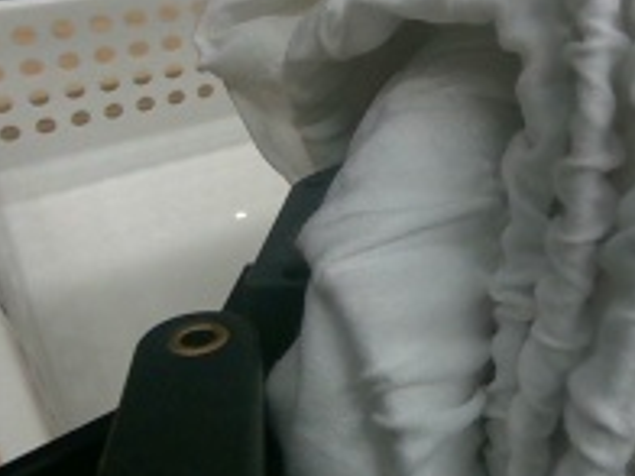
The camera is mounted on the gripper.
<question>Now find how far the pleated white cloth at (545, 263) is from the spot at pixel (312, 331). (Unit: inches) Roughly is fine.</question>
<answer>Close to 1in.</answer>
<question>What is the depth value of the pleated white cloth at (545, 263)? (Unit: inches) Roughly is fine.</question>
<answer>Maybe 3in.</answer>
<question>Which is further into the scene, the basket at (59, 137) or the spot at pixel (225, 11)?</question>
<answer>Looks like the basket at (59, 137).</answer>
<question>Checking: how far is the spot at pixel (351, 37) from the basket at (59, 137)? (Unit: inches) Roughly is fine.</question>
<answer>11in or so.</answer>
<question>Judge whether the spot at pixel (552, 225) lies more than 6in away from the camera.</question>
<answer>no</answer>
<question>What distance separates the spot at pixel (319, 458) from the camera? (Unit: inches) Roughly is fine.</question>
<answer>About 3in from the camera.</answer>
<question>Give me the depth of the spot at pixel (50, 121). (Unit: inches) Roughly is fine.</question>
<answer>That's 13in.</answer>
